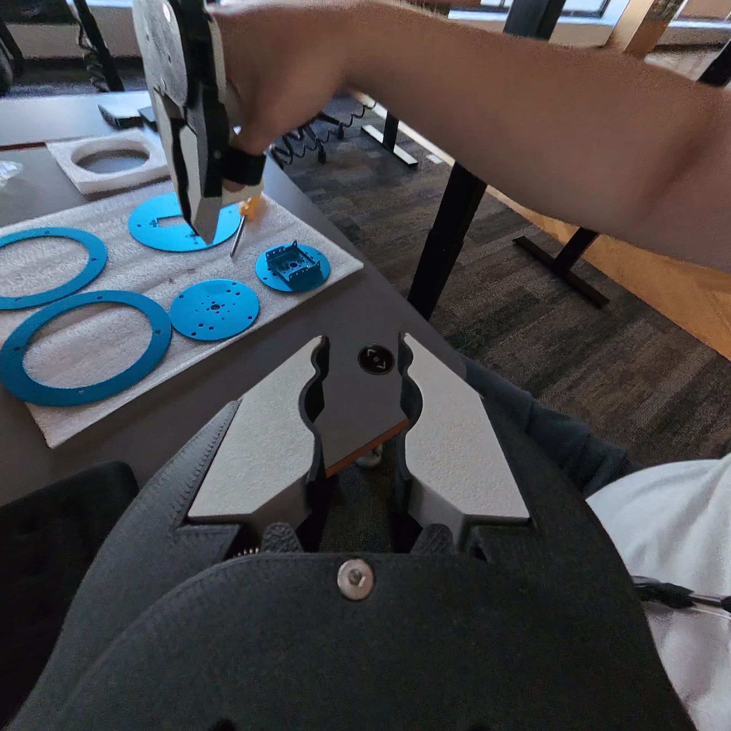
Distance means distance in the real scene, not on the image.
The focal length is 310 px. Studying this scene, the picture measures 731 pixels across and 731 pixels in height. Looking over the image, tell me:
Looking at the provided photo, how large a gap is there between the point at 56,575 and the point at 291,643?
20.6 cm

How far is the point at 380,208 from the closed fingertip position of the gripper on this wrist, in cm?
178.7

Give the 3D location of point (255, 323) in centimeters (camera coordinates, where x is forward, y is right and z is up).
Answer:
(29.2, -10.5, 4.0)

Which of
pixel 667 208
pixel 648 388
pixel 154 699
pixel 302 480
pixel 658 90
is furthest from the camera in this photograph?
pixel 648 388

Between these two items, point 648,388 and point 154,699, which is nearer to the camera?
point 154,699

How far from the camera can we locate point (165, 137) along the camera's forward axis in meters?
0.233

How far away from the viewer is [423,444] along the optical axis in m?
0.079

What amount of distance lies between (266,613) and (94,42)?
1861 millimetres

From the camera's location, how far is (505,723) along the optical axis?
37 millimetres

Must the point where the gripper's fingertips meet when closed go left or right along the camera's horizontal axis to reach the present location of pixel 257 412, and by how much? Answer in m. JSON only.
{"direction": "left", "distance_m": 0.031}

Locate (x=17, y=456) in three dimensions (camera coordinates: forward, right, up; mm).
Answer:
(209, -237, -62)

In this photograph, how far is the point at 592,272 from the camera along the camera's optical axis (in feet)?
5.363

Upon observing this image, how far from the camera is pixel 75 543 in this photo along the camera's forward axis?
0.170 m

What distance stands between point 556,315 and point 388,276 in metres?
0.800

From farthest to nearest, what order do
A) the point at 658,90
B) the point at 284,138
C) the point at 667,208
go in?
the point at 284,138 > the point at 667,208 > the point at 658,90

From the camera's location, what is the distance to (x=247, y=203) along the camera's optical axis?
37.6cm

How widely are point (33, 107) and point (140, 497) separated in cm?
75.2

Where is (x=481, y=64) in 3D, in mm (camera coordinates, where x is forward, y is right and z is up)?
(186, 70, 183)

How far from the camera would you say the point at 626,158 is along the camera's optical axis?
0.189 meters

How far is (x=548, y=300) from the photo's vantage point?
1.464 meters

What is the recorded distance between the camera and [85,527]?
6.89 inches

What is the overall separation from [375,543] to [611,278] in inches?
69.96

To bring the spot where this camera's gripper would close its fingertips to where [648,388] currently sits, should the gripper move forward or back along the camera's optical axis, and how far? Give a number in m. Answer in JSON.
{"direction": "forward", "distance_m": 1.092}

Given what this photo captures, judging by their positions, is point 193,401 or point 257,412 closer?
point 257,412

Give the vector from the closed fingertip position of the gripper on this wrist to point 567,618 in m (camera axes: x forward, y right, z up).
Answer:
(-0.107, 0.031, -0.052)

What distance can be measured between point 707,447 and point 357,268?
1539mm
